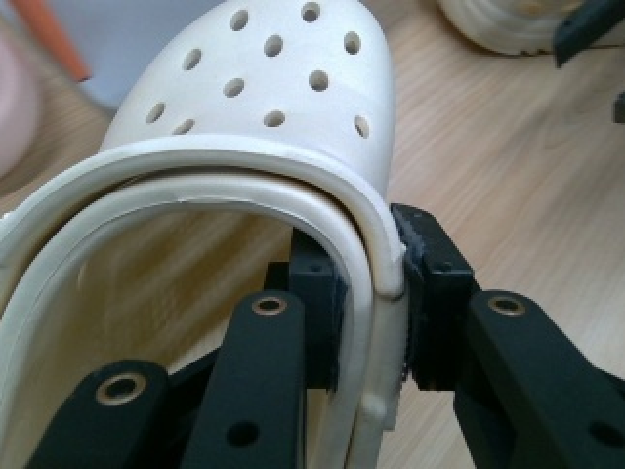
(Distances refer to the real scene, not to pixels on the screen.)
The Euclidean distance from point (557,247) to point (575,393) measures 20.7 cm.
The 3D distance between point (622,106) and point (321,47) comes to 13.8 cm.
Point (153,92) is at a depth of 12.0 cm.
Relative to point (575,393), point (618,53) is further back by 26.2 cm.
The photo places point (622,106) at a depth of 17.8 cm.
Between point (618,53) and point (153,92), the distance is 35.2 cm.
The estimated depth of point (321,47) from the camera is 13.3 cm.
